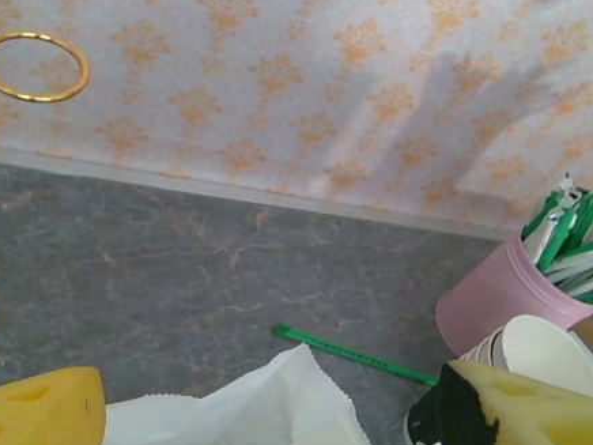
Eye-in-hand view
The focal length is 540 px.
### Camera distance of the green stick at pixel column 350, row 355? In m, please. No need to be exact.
Approx. 0.58m.

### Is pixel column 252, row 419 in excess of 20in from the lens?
No.

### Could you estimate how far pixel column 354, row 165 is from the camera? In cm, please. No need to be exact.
Approx. 69cm.

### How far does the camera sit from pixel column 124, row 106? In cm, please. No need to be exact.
Approx. 57cm.

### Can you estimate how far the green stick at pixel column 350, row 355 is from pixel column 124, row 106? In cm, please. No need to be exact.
Approx. 36cm.

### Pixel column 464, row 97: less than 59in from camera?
Yes.

